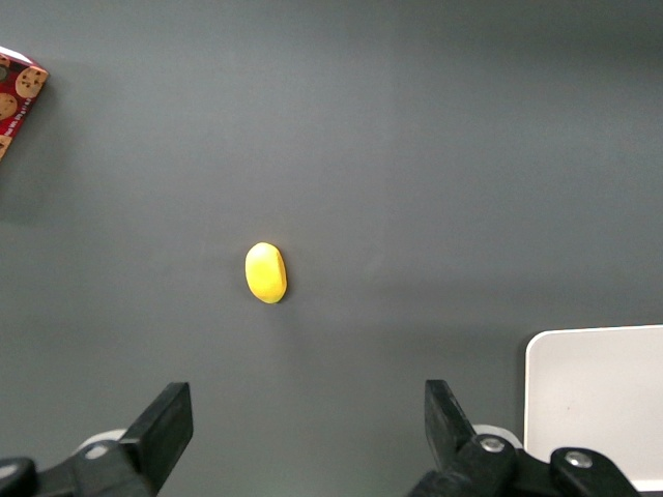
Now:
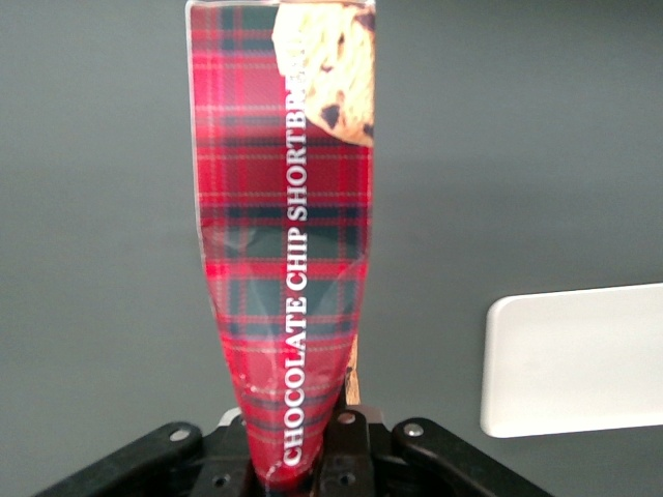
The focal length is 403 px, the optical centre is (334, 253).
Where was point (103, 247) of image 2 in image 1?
[126, 255]
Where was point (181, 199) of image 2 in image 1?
[205, 212]
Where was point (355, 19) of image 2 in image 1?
moved
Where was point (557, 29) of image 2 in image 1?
[562, 74]
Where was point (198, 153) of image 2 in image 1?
moved
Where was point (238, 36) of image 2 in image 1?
out of view
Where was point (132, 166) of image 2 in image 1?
[163, 179]
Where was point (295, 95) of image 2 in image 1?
out of view
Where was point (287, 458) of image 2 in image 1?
moved
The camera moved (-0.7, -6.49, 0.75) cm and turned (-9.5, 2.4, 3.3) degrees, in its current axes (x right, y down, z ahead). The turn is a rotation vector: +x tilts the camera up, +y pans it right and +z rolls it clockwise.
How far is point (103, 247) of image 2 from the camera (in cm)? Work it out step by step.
Same point in image 1: (126, 255)
Lens distortion: small
Corrected for the turn = (126, 255) rotated by (9.5, -2.4, -3.3) degrees = (100, 200)
Disparity in y = 200 − 247 = -47 px
Pixels from centre = 200 − 253 = -53 px
Depth = (focal length × move down − pixels from centre × move ahead) / disparity = (403 × (-6.49) − (-53) × 0.75) / (-47) = (-2615.47 − (-39.75)) / (-47) = -2575.72 / (-47) = 54.8 cm
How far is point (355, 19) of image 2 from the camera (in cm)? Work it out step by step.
Same point in image 1: it moved, so can't triangulate
Depth ≈ 7.5 cm
